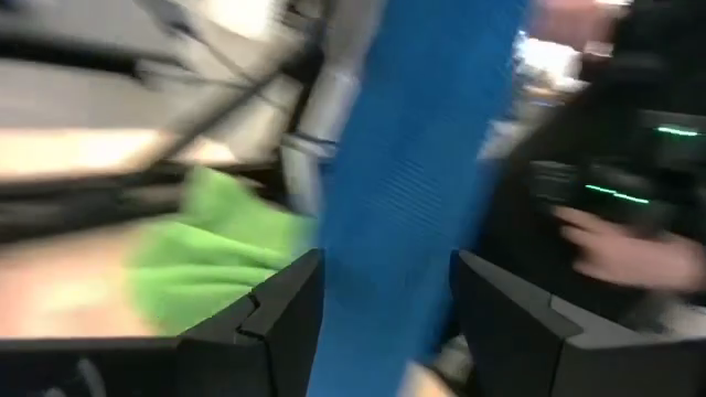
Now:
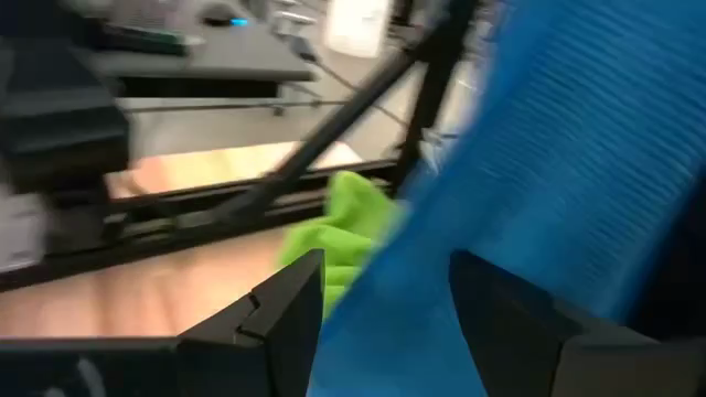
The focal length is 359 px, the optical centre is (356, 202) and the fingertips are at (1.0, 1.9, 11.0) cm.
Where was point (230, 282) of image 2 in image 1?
[67, 282]
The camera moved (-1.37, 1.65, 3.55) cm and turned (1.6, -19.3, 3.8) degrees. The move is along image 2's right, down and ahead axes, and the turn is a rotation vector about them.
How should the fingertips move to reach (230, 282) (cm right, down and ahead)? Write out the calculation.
In image 1: (67, 282)
Lens distortion: small
Without the rotation = (67, 282) rotated by (-1.6, 19.3, -3.8) degrees = (232, 290)
Disparity in y = 290 - 282 = 8 px, too small to triangulate
Depth: about 32.8 cm
Right of the camera = (x - centre x) * depth / focal length = (230 - 356) * 32.8 / 359 = -11.5 cm
Down from the camera = (y - centre y) * depth / focal length = (282 - 202) * 32.8 / 359 = 7.3 cm
From the fingertips = (right, down, depth) - fingertips = (-11.5, 7.3, 32.8) - (1.0, 1.9, 11.0) = (-12.5, 5.4, 21.8) cm
Between the fingers? no
